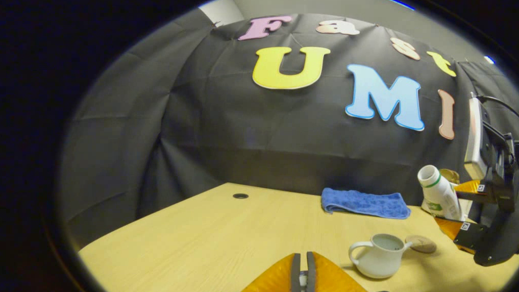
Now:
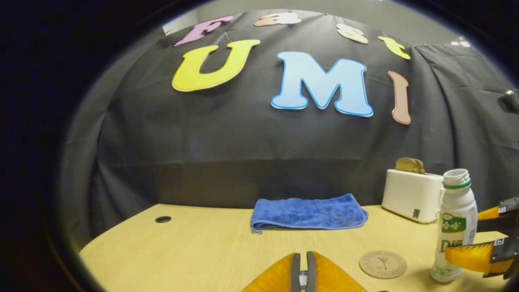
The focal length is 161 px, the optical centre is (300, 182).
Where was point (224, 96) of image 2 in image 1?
[303, 97]
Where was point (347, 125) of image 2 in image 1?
[403, 136]
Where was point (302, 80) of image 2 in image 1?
[369, 93]
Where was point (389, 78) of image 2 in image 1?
[438, 96]
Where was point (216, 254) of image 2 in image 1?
[300, 224]
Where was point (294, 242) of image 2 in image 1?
[359, 224]
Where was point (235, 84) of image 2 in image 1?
[312, 89]
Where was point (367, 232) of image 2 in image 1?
[410, 224]
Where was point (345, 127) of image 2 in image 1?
[401, 138]
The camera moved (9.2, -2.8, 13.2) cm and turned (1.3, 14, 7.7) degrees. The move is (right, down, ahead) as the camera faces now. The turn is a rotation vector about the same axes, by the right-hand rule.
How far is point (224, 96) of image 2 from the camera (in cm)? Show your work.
In image 1: (303, 97)
Lens distortion: too large to triangulate
Depth ≈ 45.7 cm
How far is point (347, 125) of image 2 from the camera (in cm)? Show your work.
In image 1: (403, 136)
Lens distortion: too large to triangulate
Depth ≈ 54.9 cm
